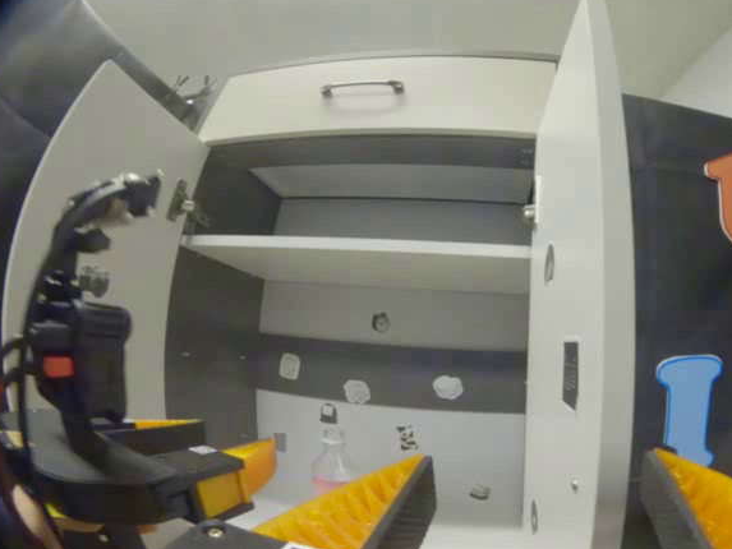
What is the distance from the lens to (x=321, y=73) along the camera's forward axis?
1.775 ft

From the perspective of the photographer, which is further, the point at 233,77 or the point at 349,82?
the point at 233,77

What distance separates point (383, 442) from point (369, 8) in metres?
1.943

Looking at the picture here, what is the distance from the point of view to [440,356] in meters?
0.693

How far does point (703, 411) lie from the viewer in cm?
51.7

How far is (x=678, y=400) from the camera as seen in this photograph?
1.776 feet

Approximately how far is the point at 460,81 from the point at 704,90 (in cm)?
168.0

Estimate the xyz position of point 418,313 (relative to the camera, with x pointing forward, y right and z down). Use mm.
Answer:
(717, 93, 78)

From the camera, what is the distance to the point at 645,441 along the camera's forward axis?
550 mm

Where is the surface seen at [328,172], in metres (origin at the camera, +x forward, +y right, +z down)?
(0.644, -0.069, -0.182)

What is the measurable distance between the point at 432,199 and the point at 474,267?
275mm

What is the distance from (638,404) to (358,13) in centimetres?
205.9

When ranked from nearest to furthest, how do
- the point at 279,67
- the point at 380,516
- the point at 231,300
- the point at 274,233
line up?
the point at 380,516
the point at 279,67
the point at 231,300
the point at 274,233

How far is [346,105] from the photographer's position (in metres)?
0.504

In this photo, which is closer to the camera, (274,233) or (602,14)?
(602,14)

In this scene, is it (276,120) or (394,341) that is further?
(394,341)

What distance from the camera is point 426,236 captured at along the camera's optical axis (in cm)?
71.0

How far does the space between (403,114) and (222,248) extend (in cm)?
31.5

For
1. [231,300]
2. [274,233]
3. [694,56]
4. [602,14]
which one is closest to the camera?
[602,14]

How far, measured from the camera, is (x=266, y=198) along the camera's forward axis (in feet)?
2.471

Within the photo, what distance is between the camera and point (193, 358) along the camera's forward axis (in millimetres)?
585

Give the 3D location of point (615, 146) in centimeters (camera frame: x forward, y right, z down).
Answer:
(16.8, 12.0, -7.8)

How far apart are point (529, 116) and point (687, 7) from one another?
1.658 meters
